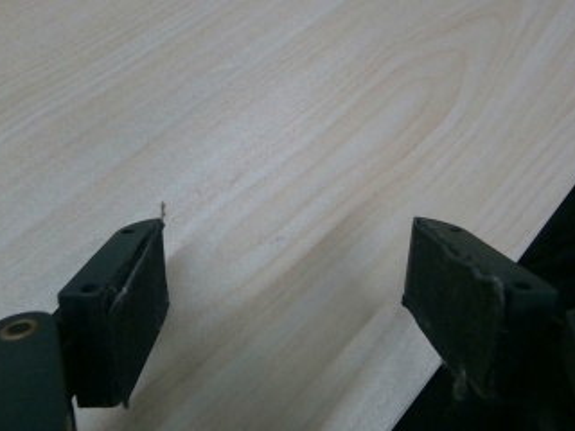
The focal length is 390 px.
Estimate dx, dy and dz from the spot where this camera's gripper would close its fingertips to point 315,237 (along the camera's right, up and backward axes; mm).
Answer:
(8, 1, -7)

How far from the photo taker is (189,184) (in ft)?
0.39

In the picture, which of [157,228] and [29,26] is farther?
[29,26]

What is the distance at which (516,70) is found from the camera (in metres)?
0.16

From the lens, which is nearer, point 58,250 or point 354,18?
point 58,250

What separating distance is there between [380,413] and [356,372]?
0.01 meters

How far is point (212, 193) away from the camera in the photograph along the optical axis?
120mm

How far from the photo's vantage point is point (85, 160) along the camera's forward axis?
0.12 metres

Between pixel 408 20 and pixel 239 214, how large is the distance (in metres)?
0.11

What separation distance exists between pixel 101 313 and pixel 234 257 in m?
0.06

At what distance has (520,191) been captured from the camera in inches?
5.58

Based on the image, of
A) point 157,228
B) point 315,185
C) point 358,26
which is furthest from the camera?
point 358,26

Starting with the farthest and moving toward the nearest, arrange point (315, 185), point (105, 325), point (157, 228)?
point (315, 185)
point (157, 228)
point (105, 325)

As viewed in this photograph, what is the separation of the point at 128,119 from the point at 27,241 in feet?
0.16

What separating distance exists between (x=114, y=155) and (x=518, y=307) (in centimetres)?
11.1

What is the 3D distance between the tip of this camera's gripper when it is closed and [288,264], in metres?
0.008

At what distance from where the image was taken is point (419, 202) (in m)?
0.13

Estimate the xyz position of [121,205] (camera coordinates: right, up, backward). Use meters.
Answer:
(-0.050, 0.003, -0.113)

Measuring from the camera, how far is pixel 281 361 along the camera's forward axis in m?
0.11

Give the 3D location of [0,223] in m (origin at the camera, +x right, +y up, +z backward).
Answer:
(-0.082, -0.002, -0.105)

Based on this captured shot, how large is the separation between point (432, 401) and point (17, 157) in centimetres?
14.1

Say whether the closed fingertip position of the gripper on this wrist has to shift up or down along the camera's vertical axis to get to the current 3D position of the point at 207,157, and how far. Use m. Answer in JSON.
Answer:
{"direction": "up", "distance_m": 0.026}

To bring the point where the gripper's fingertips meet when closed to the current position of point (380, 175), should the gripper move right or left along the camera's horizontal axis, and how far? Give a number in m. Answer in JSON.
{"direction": "right", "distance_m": 0.030}

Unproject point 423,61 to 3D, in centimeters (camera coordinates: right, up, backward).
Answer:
(5.2, 5.9, -15.4)

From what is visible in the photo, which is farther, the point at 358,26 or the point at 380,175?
the point at 358,26

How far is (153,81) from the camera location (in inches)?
5.11

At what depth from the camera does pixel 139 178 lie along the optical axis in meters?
0.12
